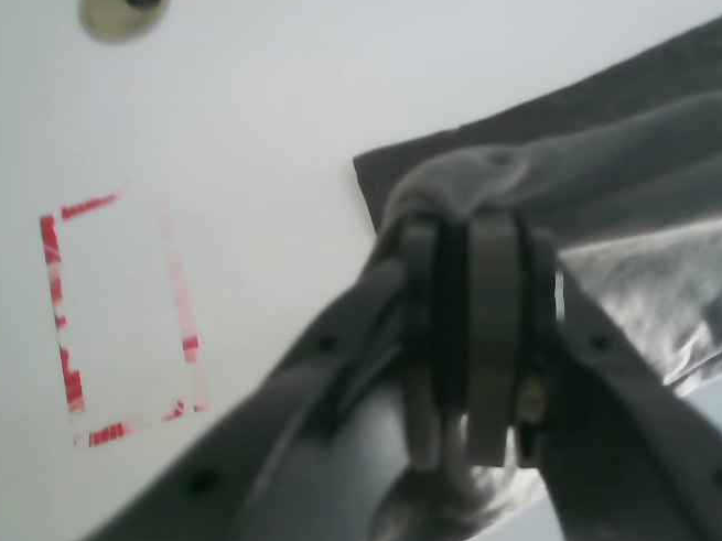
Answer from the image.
Q1. Tell me the distance from the camera to the spot at <57, 437>. Give it in mm.
A1. 400 mm

Q2. Please tell me the depth of the spot at <584, 33> as seen from the camera. Give it in mm.
A2. 387 mm

Q3. What's the depth of the spot at <432, 111> in this frame in mm?
A3. 401 mm

Q4. Find the depth of the spot at <279, 270>. Give it in mm.
A4. 395 mm

Q5. Estimate depth: the spot at <301, 242>. Give it in mm.
A5. 397 mm

Q6. What is the distance between the camera and the spot at <325, 172> in mm?
A6. 409 mm

